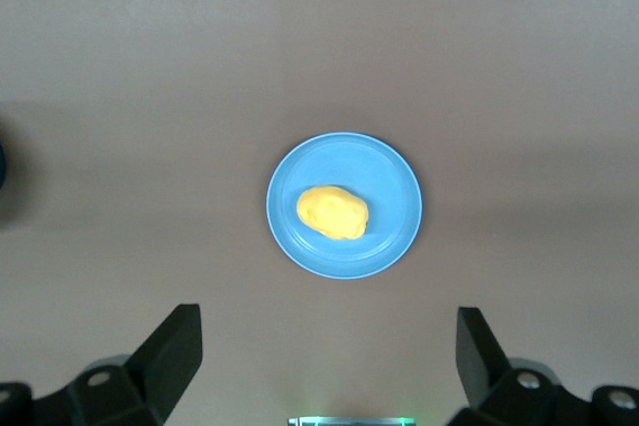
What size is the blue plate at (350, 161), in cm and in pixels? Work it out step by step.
Real size ≈ 19.8 cm
Edge pixels: (266, 205), (421, 205)
Size in pixels = 421 - 266 = 155 px
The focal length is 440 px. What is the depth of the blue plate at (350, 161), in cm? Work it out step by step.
Depth = focal length × real size / size in pixels = 440 × 19.8 / 155 = 56.2 cm
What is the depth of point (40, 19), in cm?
53.1
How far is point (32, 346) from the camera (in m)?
0.633
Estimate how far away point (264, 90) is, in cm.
54.3
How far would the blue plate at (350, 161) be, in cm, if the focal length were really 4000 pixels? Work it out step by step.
Depth = focal length × real size / size in pixels = 4000 × 19.8 / 155 = 511.0 cm
